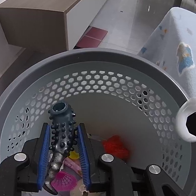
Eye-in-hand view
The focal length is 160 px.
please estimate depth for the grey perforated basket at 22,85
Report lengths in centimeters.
18.3 cm
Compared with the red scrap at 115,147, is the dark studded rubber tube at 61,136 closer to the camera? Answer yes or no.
yes
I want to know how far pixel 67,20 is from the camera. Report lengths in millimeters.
469 mm
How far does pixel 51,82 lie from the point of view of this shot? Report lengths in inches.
8.9 in
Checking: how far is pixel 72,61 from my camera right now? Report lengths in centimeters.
22.3 cm
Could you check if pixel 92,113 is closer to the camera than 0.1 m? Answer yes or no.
no
